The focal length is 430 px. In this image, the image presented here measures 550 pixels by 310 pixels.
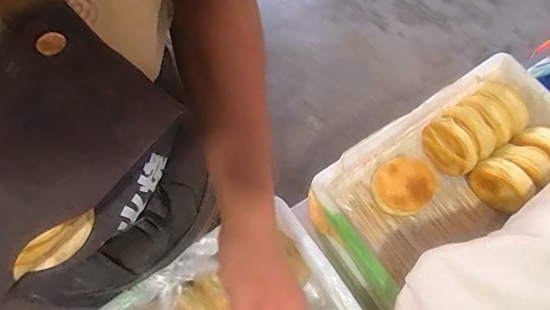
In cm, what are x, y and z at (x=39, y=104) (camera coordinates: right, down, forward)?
(-12.7, -2.7, 24.3)

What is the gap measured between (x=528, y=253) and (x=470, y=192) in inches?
9.99

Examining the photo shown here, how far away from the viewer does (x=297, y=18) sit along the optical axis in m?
1.921

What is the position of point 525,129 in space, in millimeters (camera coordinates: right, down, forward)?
(413, -42, 675)

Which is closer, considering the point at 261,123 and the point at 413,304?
the point at 261,123

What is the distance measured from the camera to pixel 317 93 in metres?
1.737

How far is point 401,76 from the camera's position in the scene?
1753 mm

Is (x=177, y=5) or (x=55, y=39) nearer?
(x=55, y=39)

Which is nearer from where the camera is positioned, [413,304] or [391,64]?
[413,304]

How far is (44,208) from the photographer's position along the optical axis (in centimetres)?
28.4

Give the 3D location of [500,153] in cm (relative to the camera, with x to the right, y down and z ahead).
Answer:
(36.3, -0.3, 66.3)

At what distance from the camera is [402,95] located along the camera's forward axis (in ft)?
5.562

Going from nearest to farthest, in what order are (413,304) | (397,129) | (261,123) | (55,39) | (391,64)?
1. (55,39)
2. (261,123)
3. (413,304)
4. (397,129)
5. (391,64)

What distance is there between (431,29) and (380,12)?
241mm

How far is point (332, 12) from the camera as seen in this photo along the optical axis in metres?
1.927

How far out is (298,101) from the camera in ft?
5.640

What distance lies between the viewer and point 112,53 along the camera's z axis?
0.245 meters

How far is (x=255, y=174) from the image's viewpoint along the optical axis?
1.248ft

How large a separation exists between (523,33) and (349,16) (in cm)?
74.2

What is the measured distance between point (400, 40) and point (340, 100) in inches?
16.59

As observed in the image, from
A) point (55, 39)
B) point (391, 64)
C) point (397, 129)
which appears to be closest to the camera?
point (55, 39)

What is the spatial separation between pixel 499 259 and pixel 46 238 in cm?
44.4

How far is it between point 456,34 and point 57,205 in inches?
74.77
